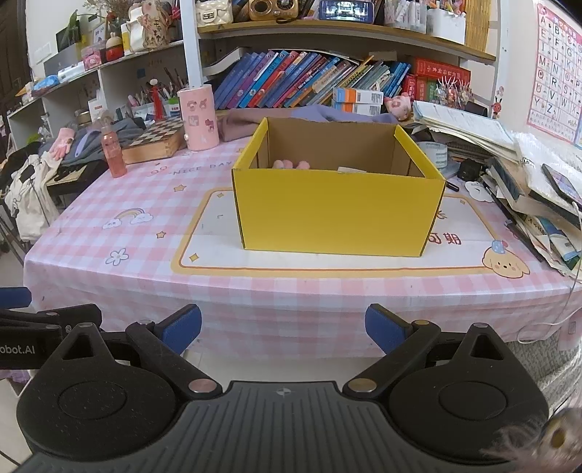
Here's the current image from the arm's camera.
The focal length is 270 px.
Q: How far away does the point at (238, 206) sit from the point where this was shot? Reply in plain English.
A: The point at (238, 206) appears at a camera distance of 31.2 centimetres.
Q: The point at (364, 158) or the point at (501, 258), which one's closer? Reply in plain English.
A: Looking at the point at (501, 258) and the point at (364, 158), the camera sits closer to the point at (501, 258).
Q: Looking from the camera, how much further away is the point at (126, 78) than the point at (219, 157)? Reply in plain English.
A: The point at (126, 78) is farther from the camera than the point at (219, 157) by 24.3 centimetres.
Q: Tell me the distance from the camera to the point at (81, 143). Reply in plain English.
A: The camera depth at the point at (81, 143) is 64.4 centimetres.
Q: Please report the distance between the lens and the point at (498, 149). Reply in plain English.
A: The range from the camera to the point at (498, 149) is 45.2 centimetres.
